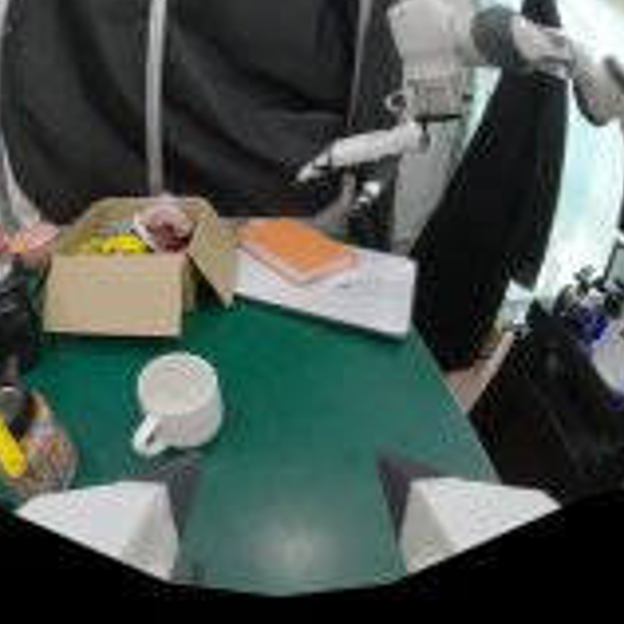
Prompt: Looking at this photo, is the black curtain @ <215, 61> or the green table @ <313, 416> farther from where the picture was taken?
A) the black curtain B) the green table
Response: A

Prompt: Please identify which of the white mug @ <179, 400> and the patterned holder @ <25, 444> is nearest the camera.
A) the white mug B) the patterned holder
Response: B

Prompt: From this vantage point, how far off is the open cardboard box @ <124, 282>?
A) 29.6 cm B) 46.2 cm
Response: B

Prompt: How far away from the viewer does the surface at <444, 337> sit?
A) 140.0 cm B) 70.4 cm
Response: A

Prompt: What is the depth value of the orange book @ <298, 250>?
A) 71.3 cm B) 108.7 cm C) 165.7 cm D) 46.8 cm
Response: A

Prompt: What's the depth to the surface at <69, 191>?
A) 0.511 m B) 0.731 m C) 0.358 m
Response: B

